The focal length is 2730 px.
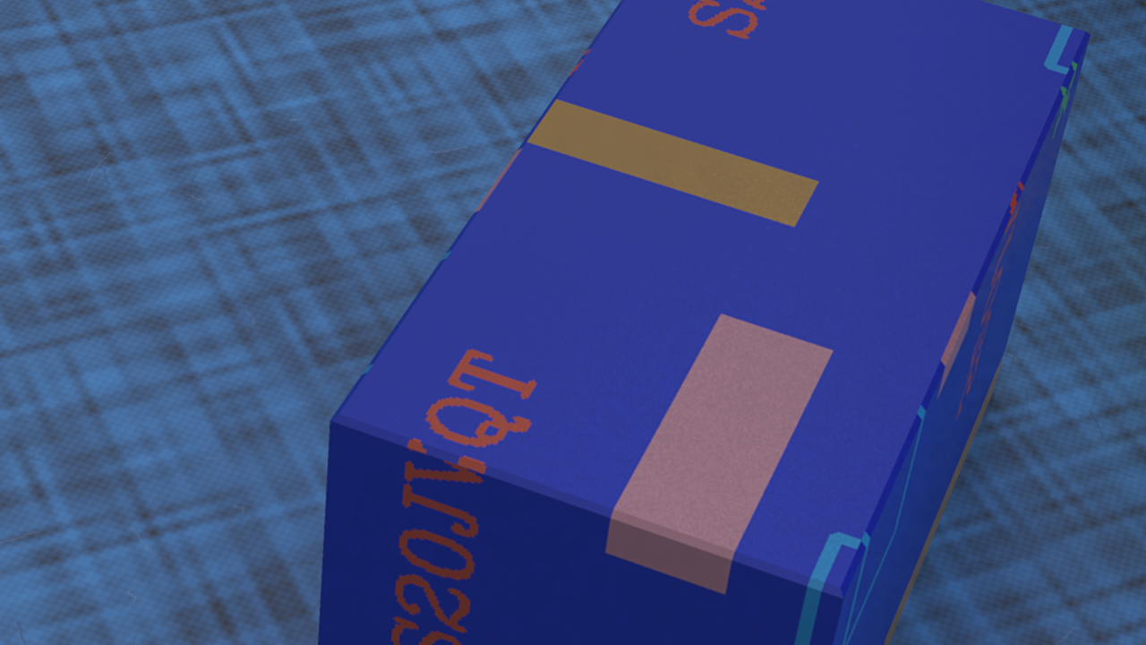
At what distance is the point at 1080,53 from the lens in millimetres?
410

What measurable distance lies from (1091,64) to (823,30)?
14.7 centimetres

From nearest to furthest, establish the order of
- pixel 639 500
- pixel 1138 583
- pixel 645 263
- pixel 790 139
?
pixel 639 500
pixel 645 263
pixel 790 139
pixel 1138 583

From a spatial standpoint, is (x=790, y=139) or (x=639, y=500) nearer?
(x=639, y=500)

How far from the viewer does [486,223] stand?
1.198 feet

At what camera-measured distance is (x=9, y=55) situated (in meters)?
0.506

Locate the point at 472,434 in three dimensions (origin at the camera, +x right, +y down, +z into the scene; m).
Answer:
(-0.012, 0.014, 0.334)

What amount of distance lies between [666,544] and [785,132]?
8.3 centimetres

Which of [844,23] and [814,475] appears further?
[844,23]

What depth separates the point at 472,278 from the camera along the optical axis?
356 mm

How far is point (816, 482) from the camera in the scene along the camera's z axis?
1.096ft

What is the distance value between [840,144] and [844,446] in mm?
62

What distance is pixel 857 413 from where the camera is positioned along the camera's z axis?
1.129 ft

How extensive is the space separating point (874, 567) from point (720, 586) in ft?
0.094

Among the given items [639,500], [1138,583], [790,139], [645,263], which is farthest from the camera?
[1138,583]

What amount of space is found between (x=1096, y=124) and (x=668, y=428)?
0.692 ft

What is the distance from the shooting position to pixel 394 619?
0.353 m

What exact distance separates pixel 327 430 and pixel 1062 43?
131 mm

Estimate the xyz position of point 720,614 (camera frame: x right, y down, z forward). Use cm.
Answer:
(1.8, 3.5, 33.0)

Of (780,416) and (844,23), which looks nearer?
(780,416)

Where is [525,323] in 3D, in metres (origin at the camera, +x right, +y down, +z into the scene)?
(-0.006, 0.000, 0.351)

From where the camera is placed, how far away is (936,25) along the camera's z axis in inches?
16.17

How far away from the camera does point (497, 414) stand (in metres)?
0.338
